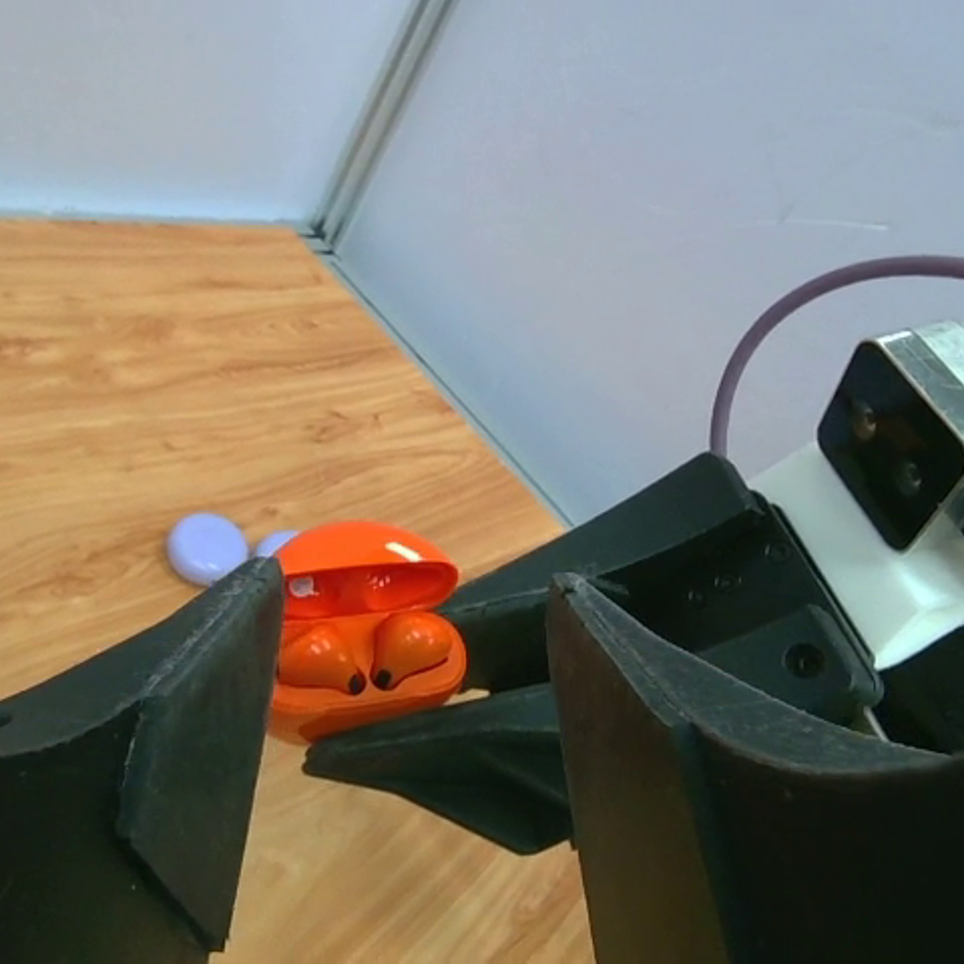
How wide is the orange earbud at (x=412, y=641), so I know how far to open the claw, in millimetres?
13 mm.
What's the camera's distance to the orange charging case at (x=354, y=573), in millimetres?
170 mm.
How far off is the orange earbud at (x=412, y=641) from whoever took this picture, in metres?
0.170 m.
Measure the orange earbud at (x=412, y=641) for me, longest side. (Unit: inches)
0.8 in.
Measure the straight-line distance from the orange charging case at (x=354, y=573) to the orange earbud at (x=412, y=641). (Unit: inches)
0.8 in.
